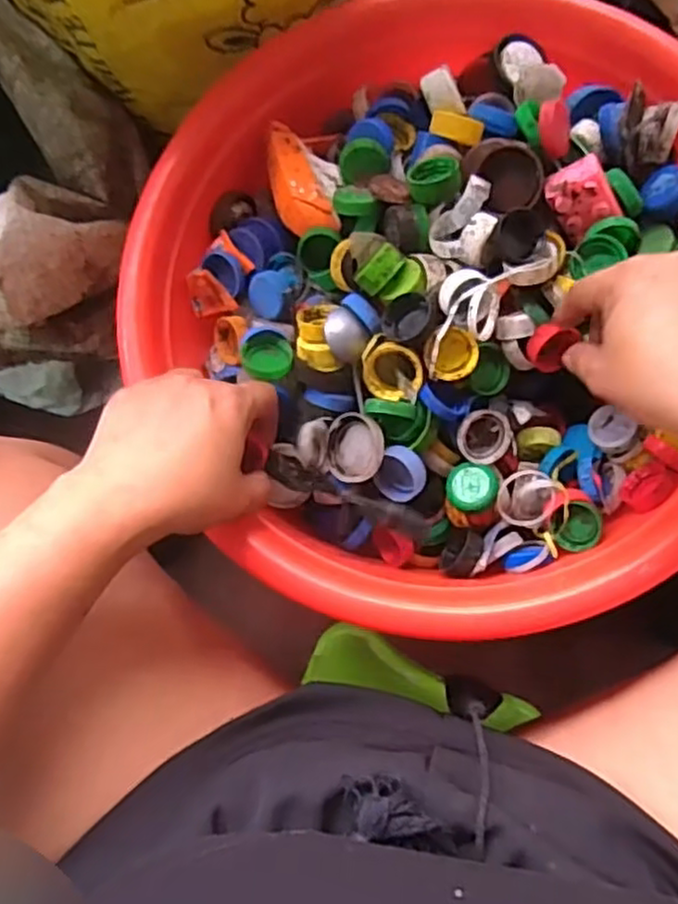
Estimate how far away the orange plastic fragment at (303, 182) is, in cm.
45.1
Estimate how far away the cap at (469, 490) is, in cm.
41.8
